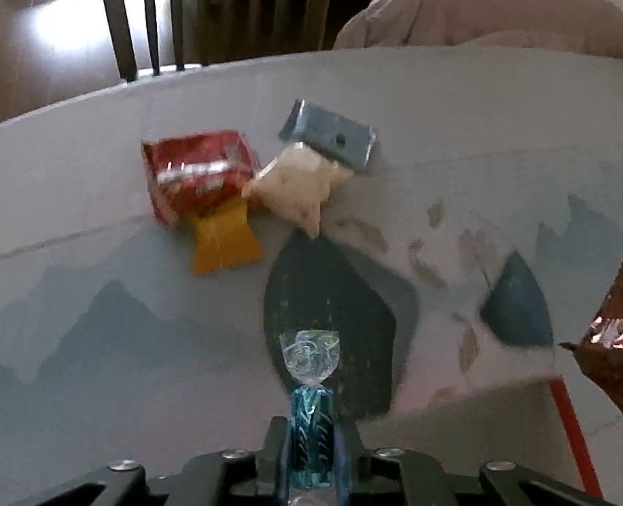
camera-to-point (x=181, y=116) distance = 48.5 cm
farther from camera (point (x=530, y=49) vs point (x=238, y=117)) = point (x=530, y=49)
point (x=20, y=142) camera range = 45.5 cm
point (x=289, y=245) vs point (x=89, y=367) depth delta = 7.1 cm
